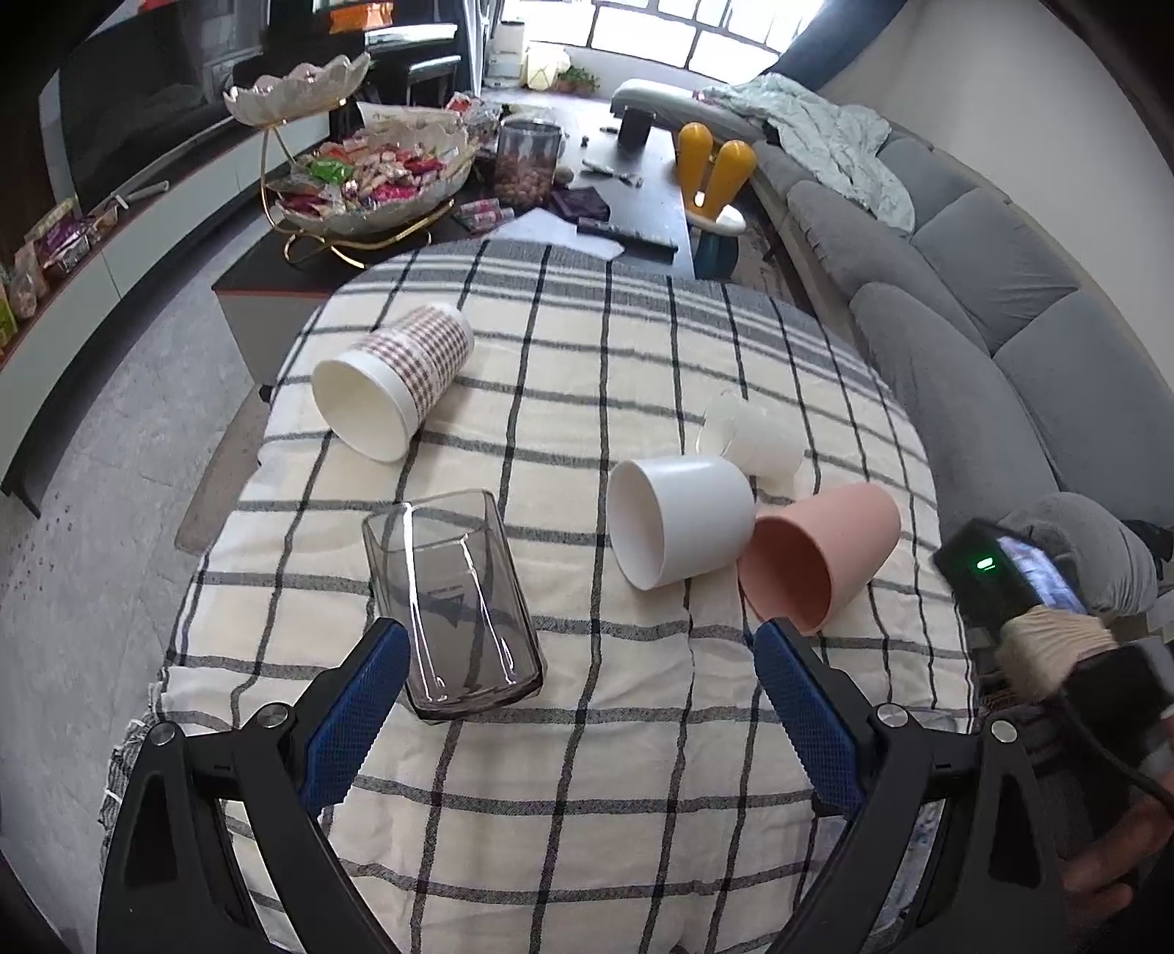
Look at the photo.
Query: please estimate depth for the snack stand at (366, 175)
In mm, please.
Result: 446
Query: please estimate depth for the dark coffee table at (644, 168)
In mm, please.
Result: 860
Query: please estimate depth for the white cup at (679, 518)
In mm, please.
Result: 209
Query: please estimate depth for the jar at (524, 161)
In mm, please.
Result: 571
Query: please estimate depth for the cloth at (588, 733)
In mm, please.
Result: 210
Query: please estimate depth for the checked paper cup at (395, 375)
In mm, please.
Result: 220
